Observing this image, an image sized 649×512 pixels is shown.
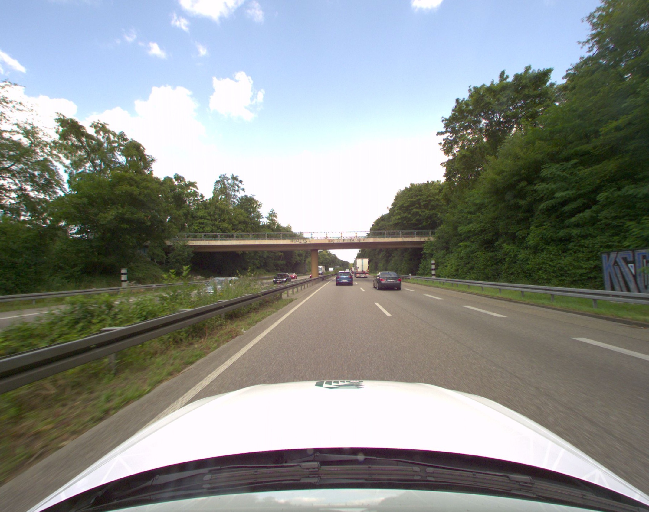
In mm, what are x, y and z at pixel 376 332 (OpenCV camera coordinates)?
(1277, 1848, 7021)

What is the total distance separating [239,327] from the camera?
7675 millimetres

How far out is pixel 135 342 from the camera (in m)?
4.36

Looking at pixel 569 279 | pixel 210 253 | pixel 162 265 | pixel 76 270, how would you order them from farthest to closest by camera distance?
pixel 210 253
pixel 162 265
pixel 76 270
pixel 569 279

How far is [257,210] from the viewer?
237ft

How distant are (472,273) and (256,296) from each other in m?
20.2

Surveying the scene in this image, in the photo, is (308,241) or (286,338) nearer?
(286,338)

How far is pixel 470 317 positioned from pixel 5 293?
15.6 metres

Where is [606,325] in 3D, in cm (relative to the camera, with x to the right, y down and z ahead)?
(763, 186, 758)

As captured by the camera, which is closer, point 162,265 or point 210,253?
point 162,265

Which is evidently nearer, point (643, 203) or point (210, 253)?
point (643, 203)

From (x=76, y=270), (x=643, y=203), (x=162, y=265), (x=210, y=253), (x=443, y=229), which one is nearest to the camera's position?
(x=643, y=203)

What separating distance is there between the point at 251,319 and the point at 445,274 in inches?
1003

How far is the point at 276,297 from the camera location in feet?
49.7

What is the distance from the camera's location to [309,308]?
1183 centimetres

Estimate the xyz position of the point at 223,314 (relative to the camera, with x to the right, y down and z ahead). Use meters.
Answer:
(-2.82, 1.64, 8.31)

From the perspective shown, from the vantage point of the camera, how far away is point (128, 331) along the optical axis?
4190 millimetres

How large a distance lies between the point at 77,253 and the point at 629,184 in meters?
37.5

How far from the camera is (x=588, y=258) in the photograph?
43.0 feet

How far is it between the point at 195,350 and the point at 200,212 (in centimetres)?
4654

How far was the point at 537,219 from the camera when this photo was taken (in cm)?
1683

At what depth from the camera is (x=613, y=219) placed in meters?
12.1

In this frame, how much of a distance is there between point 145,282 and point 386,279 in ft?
81.3
